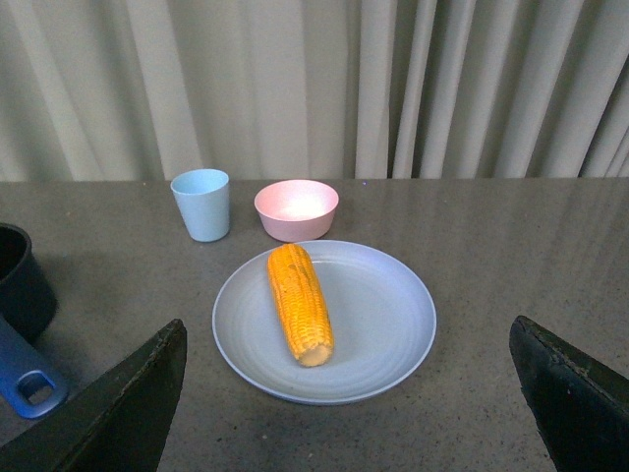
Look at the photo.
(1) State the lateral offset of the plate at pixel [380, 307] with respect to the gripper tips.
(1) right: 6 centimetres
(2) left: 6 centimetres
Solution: (1)
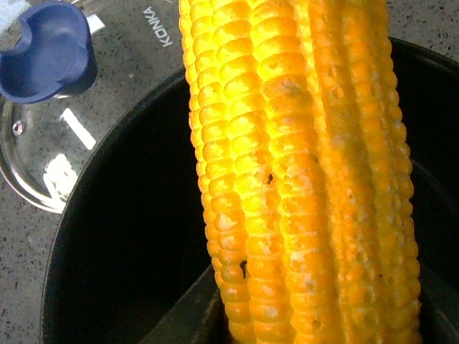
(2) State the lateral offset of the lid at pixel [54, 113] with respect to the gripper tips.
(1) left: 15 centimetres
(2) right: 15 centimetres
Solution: (1)
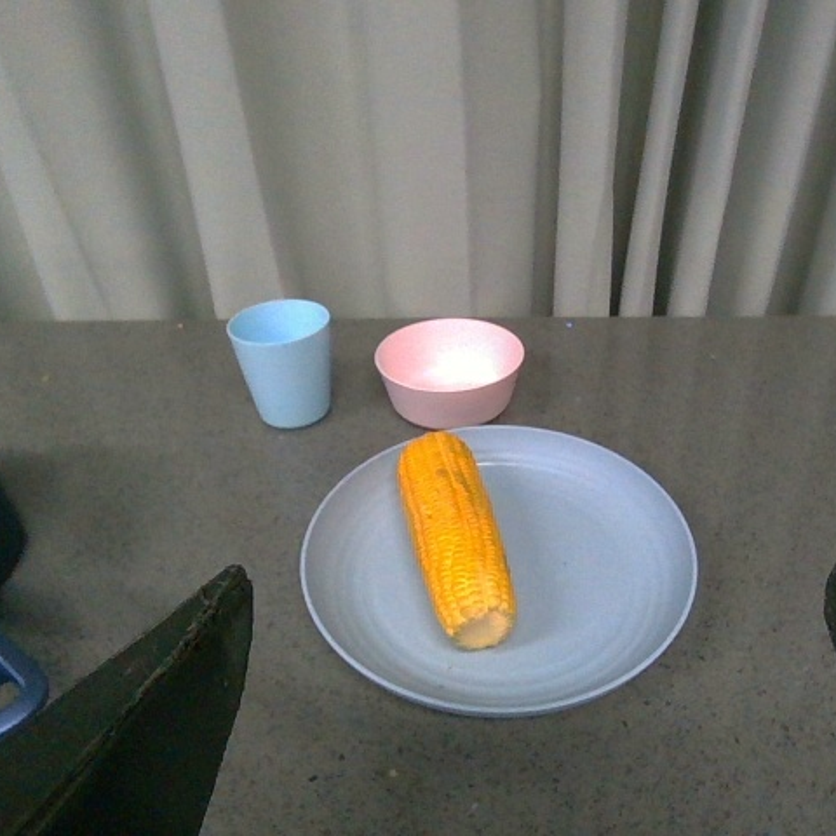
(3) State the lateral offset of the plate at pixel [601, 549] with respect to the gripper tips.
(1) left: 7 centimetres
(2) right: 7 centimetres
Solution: (2)
